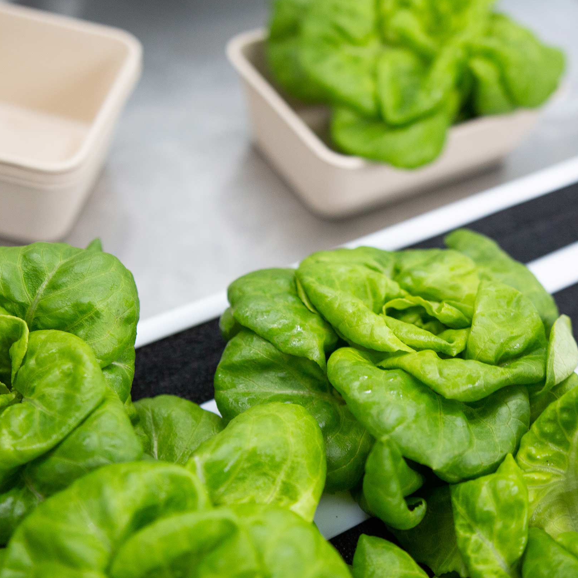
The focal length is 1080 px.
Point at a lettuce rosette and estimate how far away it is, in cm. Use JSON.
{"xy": [400, 362], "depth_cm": 51.7}
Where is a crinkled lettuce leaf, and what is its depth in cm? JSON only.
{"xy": [264, 459], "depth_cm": 48.5}
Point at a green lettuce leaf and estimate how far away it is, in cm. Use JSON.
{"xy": [429, 417], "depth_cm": 50.5}
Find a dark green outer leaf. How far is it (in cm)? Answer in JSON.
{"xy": [34, 482], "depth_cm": 48.1}
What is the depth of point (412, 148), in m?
0.753
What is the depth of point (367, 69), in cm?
76.8
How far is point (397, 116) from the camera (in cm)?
74.9
